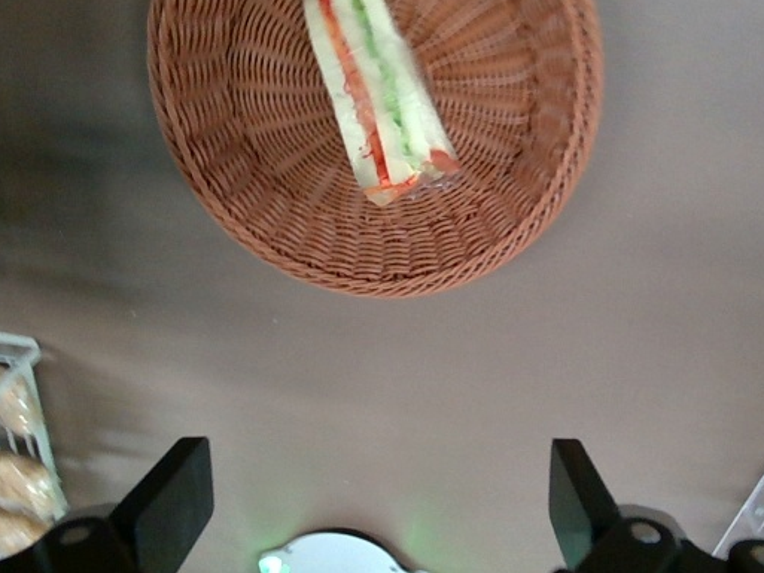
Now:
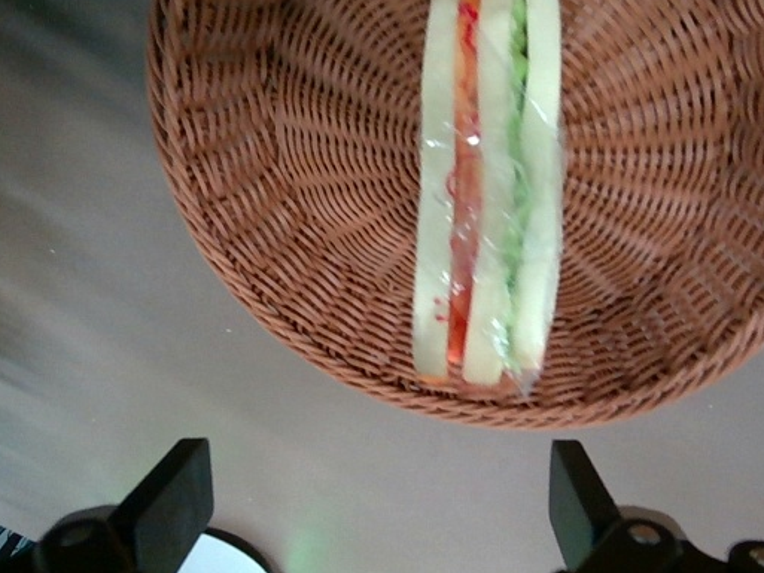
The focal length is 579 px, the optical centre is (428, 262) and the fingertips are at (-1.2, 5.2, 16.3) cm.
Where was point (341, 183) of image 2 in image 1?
[305, 157]
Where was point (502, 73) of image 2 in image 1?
[353, 21]
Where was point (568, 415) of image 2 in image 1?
[512, 241]
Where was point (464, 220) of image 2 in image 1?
[360, 103]
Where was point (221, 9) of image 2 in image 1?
[190, 67]
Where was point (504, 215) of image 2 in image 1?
[380, 90]
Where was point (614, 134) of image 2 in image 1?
[447, 40]
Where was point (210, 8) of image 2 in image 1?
[183, 68]
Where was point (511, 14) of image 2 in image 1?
out of view
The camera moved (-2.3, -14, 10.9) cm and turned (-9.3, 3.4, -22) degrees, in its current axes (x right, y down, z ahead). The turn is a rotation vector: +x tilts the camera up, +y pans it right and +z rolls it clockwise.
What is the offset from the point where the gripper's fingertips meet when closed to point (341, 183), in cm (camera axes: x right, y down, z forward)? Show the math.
In image 1: (305, 157)
Lens distortion: small
Corrected for the turn = (305, 157) rotated by (9.3, -3.4, 22) degrees = (332, 8)
Parallax in y = 8 - 183 = -175 px
Pixels from centre = 8 - 262 = -254 px
Depth = (focal length * move down - pixels from centre * move ahead) / parallax = (579 * (-14) - (-254) * 10.9) / (-175) = (-8106 - (-2768.6)) / (-175) = -5337.4 / (-175) = 30.5 cm
Right of the camera = (x - centre x) * depth / focal length = (341 - 428) * 30.5 / 579 = -4.6 cm
Down from the camera = (y - centre y) * depth / focal length = (183 - 262) * 30.5 / 579 = -4.2 cm
From the fingertips = (right, down, depth) - fingertips = (-4.6, -4.2, 30.5) - (-1.2, 5.2, 16.3) = (-3.4, -9.4, 14.2) cm
Is that point where the fingertips would close? no
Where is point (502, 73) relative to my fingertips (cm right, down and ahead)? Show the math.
In image 1: (353, 21)
Lens distortion: small
Corrected for the turn = (353, 21) rotated by (9.3, -3.4, 22) degrees = (435, -117)
Parallax in y = -117 - 73 = -190 px
Pixels from centre = -117 - 262 = -379 px
Depth = (focal length * move down - pixels from centre * move ahead) / parallax = (579 * (-14) - (-379) * 10.9) / (-190) = (-8106 - (-4131.1)) / (-190) = -3974.9 / (-190) = 20.9 cm
Right of the camera = (x - centre x) * depth / focal length = (502 - 428) * 20.9 / 579 = 2.7 cm
Down from the camera = (y - centre y) * depth / focal length = (73 - 262) * 20.9 / 579 = -6.8 cm
From the fingertips = (right, down, depth) - fingertips = (2.7, -6.8, 20.9) - (-1.2, 5.2, 16.3) = (3.9, -12.0, 4.6) cm
Is that point where the fingertips would close? no
